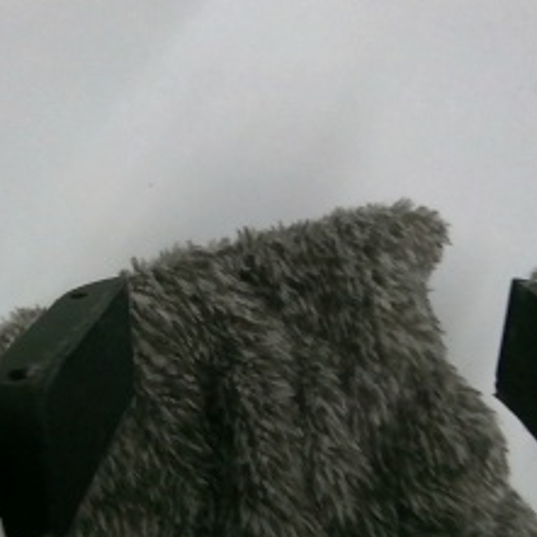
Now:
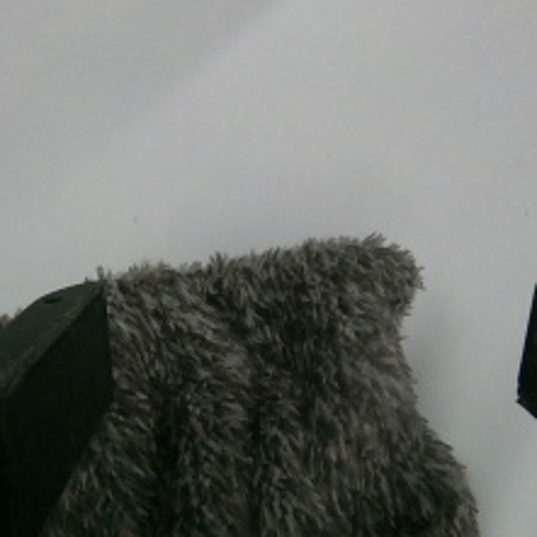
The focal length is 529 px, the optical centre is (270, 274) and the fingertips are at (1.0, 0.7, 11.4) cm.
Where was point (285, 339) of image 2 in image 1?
[320, 310]
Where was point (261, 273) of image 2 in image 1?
[292, 247]
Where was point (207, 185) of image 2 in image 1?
[219, 143]
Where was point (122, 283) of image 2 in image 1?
[157, 271]
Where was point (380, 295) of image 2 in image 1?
[412, 262]
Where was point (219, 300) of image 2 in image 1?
[253, 276]
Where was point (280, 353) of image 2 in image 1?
[316, 323]
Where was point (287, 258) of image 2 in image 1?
[317, 231]
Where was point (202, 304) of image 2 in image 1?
[237, 283]
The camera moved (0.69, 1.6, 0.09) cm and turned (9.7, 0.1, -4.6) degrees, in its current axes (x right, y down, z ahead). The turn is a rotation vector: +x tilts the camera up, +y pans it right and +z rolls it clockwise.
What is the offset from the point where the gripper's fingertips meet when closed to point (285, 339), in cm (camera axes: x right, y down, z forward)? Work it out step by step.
In image 1: (320, 310)
Lens distortion: small
Without the rotation = (320, 310) rotated by (-9.7, -0.1, 4.6) degrees = (314, 406)
Parallax in y = 406 − 339 = 67 px
Pixels from centre = 406 − 274 = 132 px
Depth = (focal length × move down − pixels from centre × move ahead) ÷ parallax = (529 × 1.6 − 132 × 0.09) ÷ 67 = (846.4 − 11.88) ÷ 67 = 834.52 ÷ 67 = 12.5 cm
Right of the camera = (x − centre x) × depth ÷ focal length = (285 − 270) × 12.5 ÷ 529 = 0.4 cm
Down from the camera = (y − centre y) × depth ÷ focal length = (339 − 274) × 12.5 ÷ 529 = 1.5 cm
Offset = (right, down, depth) − fingertips = (0.4, 1.5, 12.5) − (1.0, 0.7, 11.4) = (-0.6, 0.8, 1.1) cm
If I closed now, would that point be between the fingertips? maybe
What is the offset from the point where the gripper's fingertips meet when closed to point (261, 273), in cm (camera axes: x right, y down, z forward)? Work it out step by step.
In image 1: (292, 247)
Lens distortion: small
Without the rotation = (292, 247) rotated by (-9.7, -0.1, 4.6) degrees = (290, 339)
Parallax in y = 339 − 273 = 66 px
Pixels from centre = 339 − 274 = 65 px
Depth = (focal length × move down − pixels from centre × move ahead) ÷ parallax = (529 × 1.6 − 65 × 0.09) ÷ 66 = (846.4 − 5.85) ÷ 66 = 840.55 ÷ 66 = 12.7 cm
Right of the camera = (x − centre x) × depth ÷ focal length = (261 − 270) × 12.7 ÷ 529 = -0.2 cm
Down from the camera = (y − centre y) × depth ÷ focal length = (273 − 274) × 12.7 ÷ 529 = 0.0 cm
Offset = (right, down, depth) − fingertips = (-0.2, 0.0, 12.7) − (1.0, 0.7, 11.4) = (-1.2, -0.7, 1.3) cm
If I closed now, would that point be between the fingertips? no
